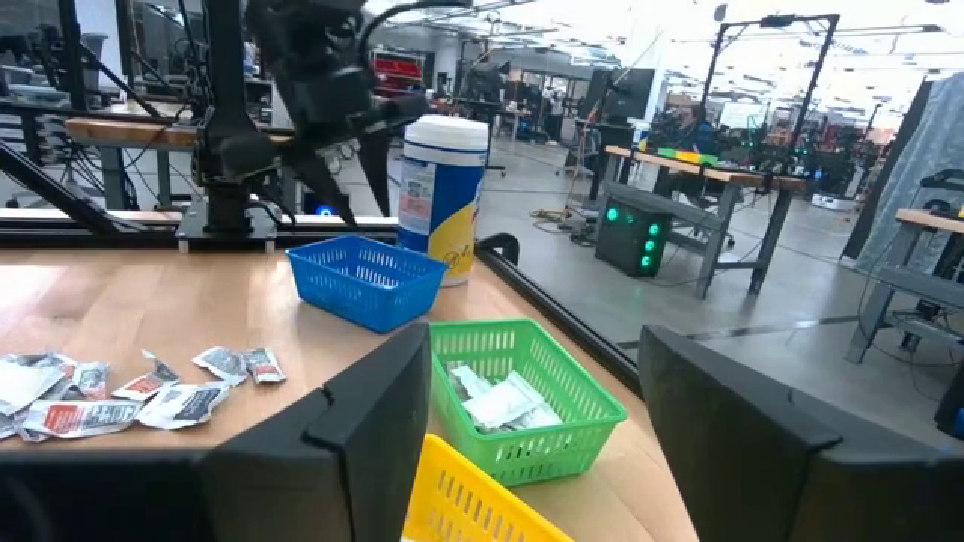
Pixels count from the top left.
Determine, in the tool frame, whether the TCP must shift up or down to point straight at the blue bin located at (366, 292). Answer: In the gripper's own frame, pointing straight at the blue bin located at (366, 292) requires the gripper to move down.
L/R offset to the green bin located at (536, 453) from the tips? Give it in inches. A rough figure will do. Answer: Probably 1 inch to the right.
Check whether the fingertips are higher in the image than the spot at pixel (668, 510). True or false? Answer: True.
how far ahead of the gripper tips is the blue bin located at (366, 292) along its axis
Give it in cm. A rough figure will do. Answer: That'd be 38 centimeters.
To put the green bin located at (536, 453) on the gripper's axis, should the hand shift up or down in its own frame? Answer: To aim directly at the green bin located at (536, 453), the end effector must shift, in its own frame, down.
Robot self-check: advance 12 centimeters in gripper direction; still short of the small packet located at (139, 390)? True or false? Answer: true
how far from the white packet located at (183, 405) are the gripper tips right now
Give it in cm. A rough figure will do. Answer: Looks like 36 centimeters.
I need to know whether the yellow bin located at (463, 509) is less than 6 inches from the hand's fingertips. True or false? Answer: false
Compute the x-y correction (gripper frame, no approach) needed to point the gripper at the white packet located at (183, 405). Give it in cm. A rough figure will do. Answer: Move 24 centimeters to the left and 17 centimeters down.
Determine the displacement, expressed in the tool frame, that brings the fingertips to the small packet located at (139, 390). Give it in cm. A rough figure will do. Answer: In the end effector's frame, the offset from the fingertips to the small packet located at (139, 390) is 28 centimeters to the left, 17 centimeters down and 23 centimeters forward.
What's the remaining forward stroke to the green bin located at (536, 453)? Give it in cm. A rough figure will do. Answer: That'd be 18 centimeters.
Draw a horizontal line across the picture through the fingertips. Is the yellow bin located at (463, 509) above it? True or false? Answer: False.
